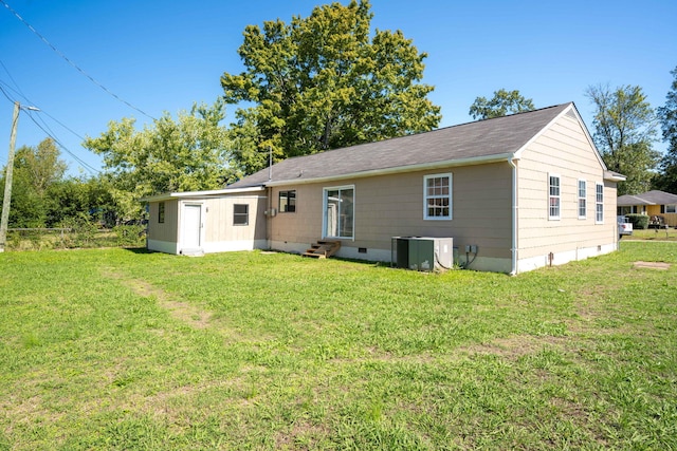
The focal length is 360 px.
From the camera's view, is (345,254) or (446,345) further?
(345,254)

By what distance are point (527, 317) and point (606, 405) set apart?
249 cm

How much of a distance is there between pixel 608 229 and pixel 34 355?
662 inches

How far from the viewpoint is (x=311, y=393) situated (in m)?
2.93

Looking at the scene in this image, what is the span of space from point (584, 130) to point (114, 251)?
1861cm

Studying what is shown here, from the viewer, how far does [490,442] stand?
7.52ft

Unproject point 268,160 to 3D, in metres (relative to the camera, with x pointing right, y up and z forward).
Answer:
(-5.48, 5.11, 28.30)

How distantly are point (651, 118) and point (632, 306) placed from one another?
4303 cm

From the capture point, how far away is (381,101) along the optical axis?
2970cm

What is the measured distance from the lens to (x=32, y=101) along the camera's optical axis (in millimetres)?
16875

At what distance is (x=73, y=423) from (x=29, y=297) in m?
5.57

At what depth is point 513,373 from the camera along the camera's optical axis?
3.30 meters

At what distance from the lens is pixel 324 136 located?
30562 millimetres

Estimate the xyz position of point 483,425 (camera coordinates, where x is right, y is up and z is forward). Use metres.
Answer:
(0.99, -1.36, 2.47)

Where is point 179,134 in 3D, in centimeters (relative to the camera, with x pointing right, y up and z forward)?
(-1033, 590, 2355)

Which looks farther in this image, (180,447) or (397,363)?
(397,363)

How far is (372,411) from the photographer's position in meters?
2.62

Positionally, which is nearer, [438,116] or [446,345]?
[446,345]

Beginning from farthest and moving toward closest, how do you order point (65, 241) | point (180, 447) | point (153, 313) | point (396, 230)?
point (65, 241) → point (396, 230) → point (153, 313) → point (180, 447)

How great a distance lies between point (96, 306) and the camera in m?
5.84

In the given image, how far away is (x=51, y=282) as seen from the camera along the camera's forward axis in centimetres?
810

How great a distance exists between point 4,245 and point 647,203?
4544 cm

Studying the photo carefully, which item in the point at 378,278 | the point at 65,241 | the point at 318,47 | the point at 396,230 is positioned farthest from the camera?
the point at 318,47
